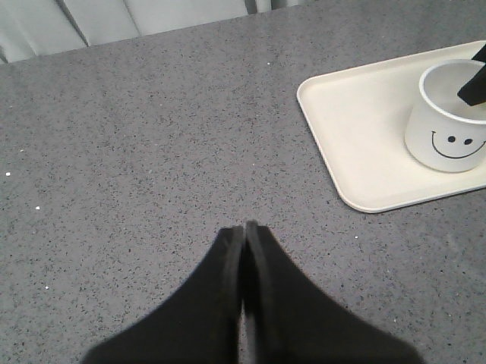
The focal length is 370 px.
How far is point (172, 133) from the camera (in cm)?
50.1
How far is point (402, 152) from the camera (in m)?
0.443
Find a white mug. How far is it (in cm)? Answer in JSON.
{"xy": [446, 128], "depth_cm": 37.1}
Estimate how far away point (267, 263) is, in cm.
9.5
